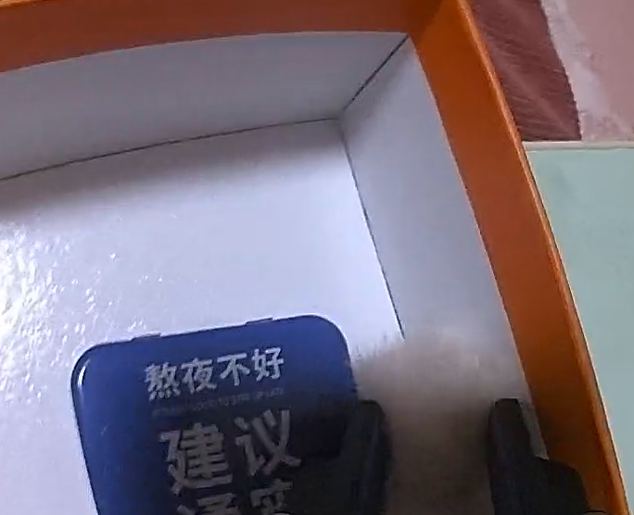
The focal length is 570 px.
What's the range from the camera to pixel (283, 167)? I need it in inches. 6.1 in
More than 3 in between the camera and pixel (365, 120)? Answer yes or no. yes
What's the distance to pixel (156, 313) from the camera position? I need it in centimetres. 13.4 cm
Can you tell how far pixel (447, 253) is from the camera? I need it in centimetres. 13.7 cm
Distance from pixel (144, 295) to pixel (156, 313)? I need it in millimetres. 5 mm
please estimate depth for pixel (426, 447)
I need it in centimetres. 13.5 cm
